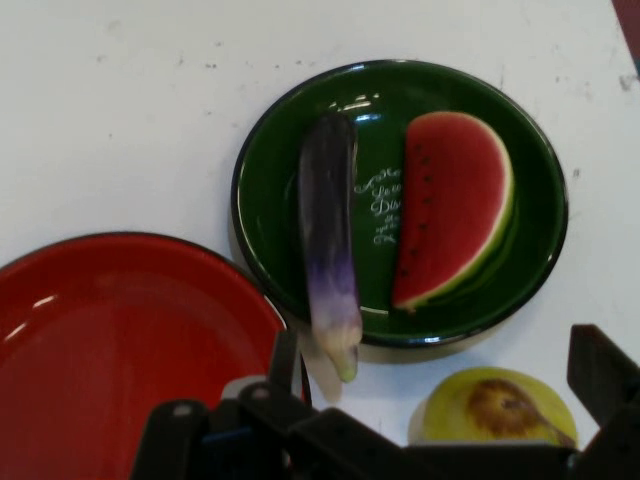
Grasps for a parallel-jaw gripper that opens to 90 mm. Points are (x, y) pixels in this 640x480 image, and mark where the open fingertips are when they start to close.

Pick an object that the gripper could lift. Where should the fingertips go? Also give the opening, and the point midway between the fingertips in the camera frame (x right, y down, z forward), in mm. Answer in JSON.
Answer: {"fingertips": [[283, 242], [369, 242]], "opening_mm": 56, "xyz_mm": [4, 2, 395]}

